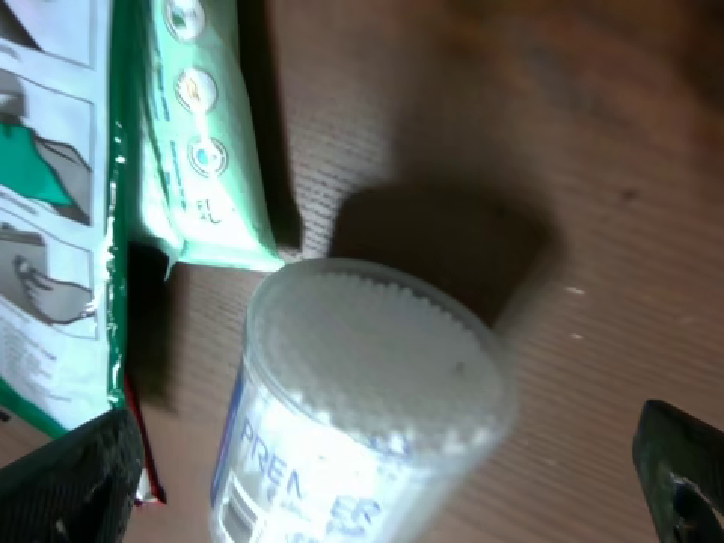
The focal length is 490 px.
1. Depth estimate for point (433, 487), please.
12.0 centimeters
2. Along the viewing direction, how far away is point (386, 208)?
16.7 centimeters
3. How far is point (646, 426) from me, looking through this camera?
8.9 centimeters
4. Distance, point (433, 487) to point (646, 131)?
11.5 centimeters
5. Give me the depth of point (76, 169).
14.9 centimeters
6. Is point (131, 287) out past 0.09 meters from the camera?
yep
